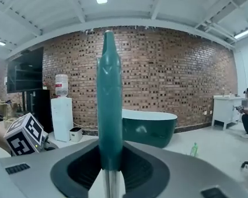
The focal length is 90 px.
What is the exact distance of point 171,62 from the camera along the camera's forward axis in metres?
1.730

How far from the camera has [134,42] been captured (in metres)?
1.659

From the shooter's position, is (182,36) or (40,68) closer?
(40,68)

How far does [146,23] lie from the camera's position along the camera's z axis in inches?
64.47

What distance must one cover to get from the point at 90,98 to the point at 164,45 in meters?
1.951

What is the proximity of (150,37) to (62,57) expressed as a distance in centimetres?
199.2

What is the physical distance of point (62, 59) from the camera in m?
1.588

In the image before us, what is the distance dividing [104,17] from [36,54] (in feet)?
5.653

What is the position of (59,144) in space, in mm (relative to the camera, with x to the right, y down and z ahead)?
(-1120, 822, 1217)

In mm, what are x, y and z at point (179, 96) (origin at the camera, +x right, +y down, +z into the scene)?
(1181, -51, 1785)

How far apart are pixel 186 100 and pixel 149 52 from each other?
1309mm

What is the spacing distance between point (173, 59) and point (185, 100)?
0.915 metres

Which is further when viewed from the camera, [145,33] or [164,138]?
[145,33]

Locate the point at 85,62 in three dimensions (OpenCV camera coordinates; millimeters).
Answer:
(-781, -772, 1627)

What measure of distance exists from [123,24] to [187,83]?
6.240 ft

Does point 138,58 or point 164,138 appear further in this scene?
point 138,58

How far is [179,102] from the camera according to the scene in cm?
179.4

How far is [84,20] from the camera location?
1.531m

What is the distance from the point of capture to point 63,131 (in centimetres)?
131.4

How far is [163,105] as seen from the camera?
1.776 m

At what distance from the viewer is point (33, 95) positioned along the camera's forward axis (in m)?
1.159
